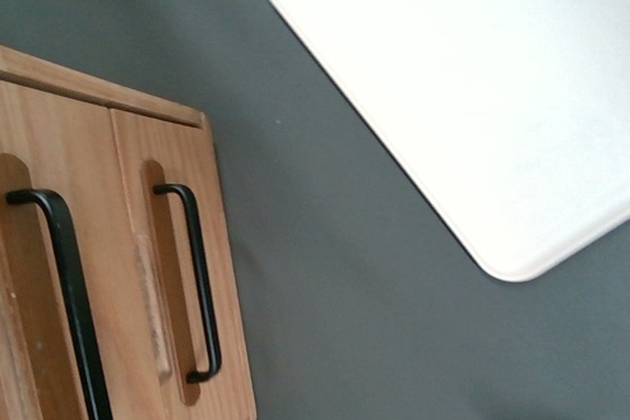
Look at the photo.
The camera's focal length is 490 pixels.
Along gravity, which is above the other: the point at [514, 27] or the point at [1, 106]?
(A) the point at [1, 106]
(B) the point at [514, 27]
A
